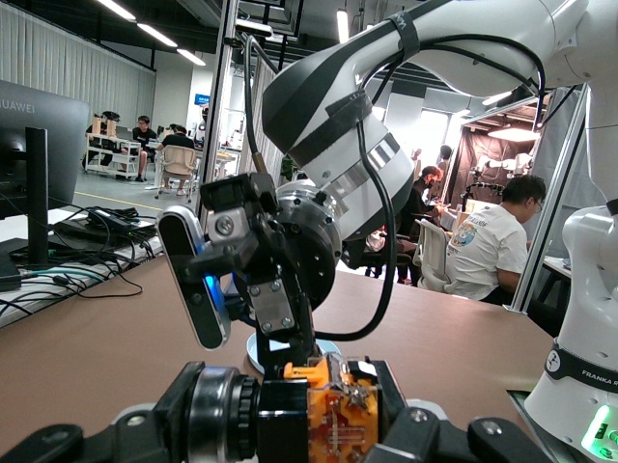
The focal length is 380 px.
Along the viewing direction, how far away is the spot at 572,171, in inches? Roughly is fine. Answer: 47 in
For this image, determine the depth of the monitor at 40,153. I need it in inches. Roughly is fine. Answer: 34 in
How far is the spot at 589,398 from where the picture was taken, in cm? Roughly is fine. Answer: 60 cm
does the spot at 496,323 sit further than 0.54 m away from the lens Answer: yes
